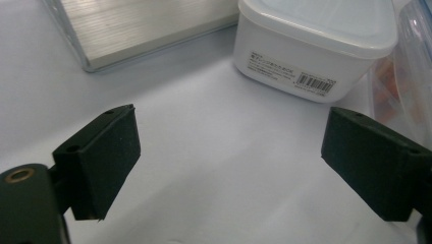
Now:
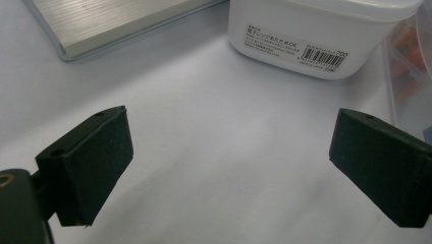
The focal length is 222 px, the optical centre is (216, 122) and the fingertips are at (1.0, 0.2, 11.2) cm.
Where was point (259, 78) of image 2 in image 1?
[259, 98]
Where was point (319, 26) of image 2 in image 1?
[312, 58]
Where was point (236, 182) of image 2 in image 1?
[236, 187]
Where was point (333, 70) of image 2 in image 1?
[323, 95]
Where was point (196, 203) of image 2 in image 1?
[199, 204]
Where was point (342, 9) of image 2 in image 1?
[331, 46]
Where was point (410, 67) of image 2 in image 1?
[388, 96]
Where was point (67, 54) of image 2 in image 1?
[91, 66]
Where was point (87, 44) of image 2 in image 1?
[108, 58]
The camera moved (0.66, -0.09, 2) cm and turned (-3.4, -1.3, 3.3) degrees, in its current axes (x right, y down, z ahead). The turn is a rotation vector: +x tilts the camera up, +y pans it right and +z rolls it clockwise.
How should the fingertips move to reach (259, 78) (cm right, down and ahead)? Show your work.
Same point in image 1: (259, 98)
Lens distortion: small
Without the rotation = (259, 98) rotated by (3.4, 1.3, -3.3) degrees = (263, 82)
Shift in x = 263 - 259 = 4 px, too small to triangulate
Depth ≈ 17.0 cm
Right of the camera = (x - centre x) · depth / focal length = (259 - 216) · 17.0 / 222 = 3.3 cm
Down from the camera = (y - centre y) · depth / focal length = (78 - 122) · 17.0 / 222 = -3.4 cm
Offset = (right, down, depth) - fingertips = (3.3, -3.4, 17.0) - (1.0, 0.2, 11.2) = (2.3, -3.6, 5.8) cm
Between the fingers? no
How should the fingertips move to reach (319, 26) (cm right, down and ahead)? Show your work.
Same point in image 1: (312, 58)
Lens distortion: small
Without the rotation = (312, 58) rotated by (3.4, 1.3, -3.3) degrees = (316, 37)
Shift in y = 37 - 26 = 11 px
Pixels from centre = 37 - 122 = -85 px
Depth = (focal length · move down - pixels from centre · move ahead) / shift = (222 · (-0.09) - (-85) · 2) / 11 = (-19.98 - (-170)) / 11 = 150.02 / 11 = 13.6 cm
Right of the camera = (x - centre x) · depth / focal length = (319 - 216) · 13.6 / 222 = 6.3 cm
Down from the camera = (y - centre y) · depth / focal length = (26 - 122) · 13.6 / 222 = -5.9 cm
Offset = (right, down, depth) - fingertips = (6.3, -5.9, 13.6) - (1.0, 0.2, 11.2) = (5.3, -6.1, 2.4) cm
Between the fingers? no
